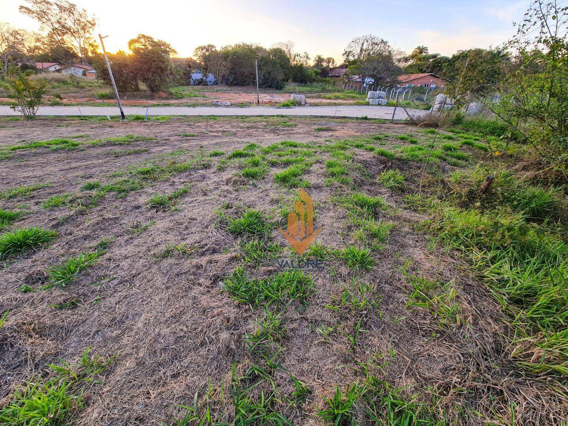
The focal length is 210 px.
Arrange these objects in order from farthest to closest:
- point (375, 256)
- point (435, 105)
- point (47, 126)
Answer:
point (435, 105) → point (47, 126) → point (375, 256)

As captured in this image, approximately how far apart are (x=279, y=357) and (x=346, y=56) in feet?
153

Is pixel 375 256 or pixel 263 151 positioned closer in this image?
pixel 375 256

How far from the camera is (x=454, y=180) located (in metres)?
3.29

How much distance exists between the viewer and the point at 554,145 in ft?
8.75

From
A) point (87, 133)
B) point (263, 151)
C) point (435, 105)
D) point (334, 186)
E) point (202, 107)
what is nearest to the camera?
point (334, 186)

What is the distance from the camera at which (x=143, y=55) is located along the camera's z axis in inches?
753

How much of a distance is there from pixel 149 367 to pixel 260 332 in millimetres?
645

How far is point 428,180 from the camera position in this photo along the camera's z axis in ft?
11.5

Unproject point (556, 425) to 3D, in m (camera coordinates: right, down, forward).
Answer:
(1.27, 0.99, 0.99)

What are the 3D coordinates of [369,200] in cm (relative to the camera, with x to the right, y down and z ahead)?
(114, -17, 283)

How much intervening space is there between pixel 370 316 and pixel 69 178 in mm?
4863

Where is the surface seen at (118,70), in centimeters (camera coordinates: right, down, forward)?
(-1477, -1279, 1908)

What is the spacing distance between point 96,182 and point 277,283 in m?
3.46

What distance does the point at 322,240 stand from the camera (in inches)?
86.4

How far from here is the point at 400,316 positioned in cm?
150

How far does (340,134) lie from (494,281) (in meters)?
6.50

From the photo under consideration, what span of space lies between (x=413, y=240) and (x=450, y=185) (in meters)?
1.63

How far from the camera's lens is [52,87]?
21.5 metres

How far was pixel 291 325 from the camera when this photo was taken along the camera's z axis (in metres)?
1.45

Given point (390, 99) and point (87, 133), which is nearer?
point (87, 133)

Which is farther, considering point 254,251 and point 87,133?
point 87,133

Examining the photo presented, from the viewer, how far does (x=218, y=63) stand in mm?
34875
